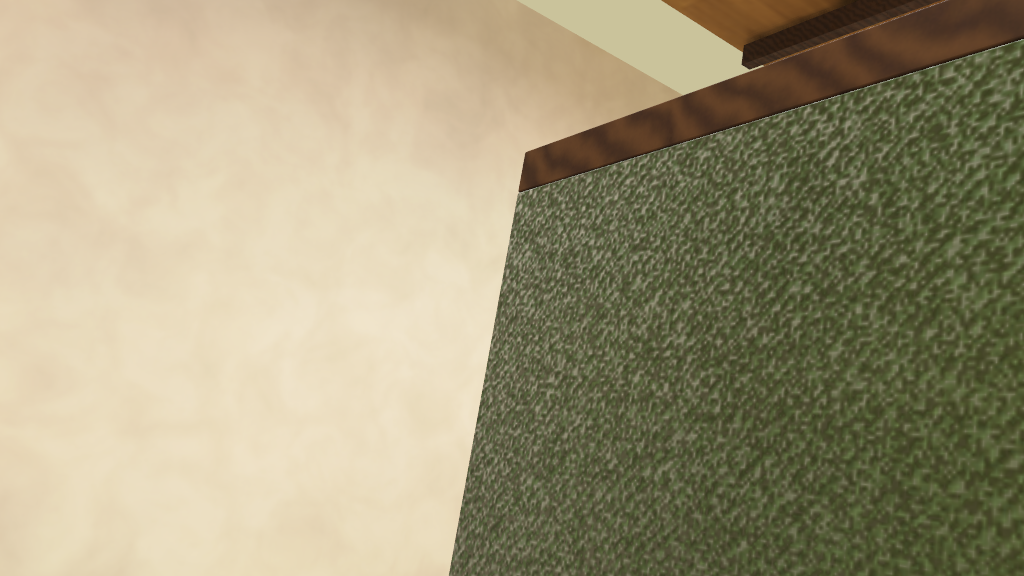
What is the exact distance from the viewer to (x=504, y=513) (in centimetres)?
71.7

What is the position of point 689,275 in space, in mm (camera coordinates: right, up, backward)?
(120, 8, -628)

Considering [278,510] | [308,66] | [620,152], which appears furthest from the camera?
[308,66]

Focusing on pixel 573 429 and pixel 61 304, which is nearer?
pixel 573 429

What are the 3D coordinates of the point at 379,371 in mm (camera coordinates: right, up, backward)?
(-738, -465, -5197)

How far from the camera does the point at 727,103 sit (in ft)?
2.12

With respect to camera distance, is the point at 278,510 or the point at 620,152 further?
the point at 278,510

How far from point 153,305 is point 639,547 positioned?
170.02 inches

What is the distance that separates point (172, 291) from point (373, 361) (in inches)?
45.31

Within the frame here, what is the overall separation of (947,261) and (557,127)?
5.77 metres

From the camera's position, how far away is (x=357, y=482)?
5.05 m

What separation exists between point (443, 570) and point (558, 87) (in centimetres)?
314.6

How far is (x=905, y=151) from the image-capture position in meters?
0.52

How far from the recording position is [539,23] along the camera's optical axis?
6.15 metres

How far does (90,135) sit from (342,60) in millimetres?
1448

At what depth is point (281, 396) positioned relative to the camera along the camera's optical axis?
15.903ft

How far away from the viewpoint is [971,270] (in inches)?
18.43

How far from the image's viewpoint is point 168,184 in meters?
4.61

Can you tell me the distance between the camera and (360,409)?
5.11 meters

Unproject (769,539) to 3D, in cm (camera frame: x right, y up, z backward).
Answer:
(14.3, -14.0, -51.8)

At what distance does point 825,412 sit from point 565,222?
305 millimetres

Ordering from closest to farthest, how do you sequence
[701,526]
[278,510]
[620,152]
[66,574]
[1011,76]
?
[1011,76], [701,526], [620,152], [66,574], [278,510]

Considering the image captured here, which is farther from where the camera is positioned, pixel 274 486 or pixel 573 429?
pixel 274 486
